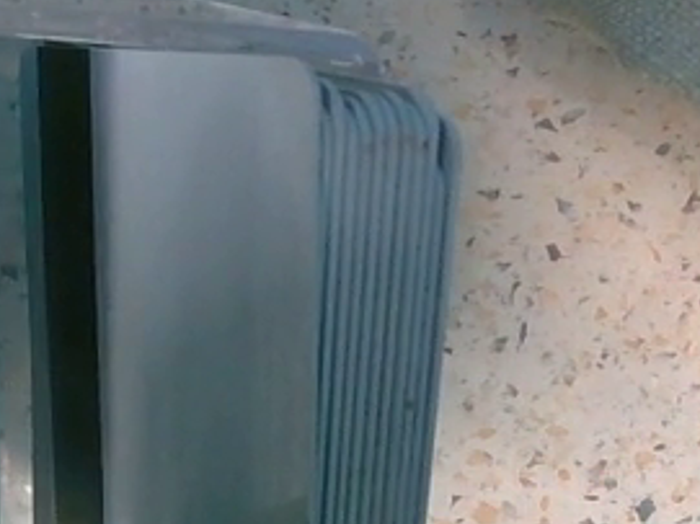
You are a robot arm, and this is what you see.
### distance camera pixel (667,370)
Approx. 163 millimetres.

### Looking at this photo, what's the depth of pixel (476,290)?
Approx. 156 millimetres.

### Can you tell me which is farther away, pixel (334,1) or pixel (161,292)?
Pixel (334,1).

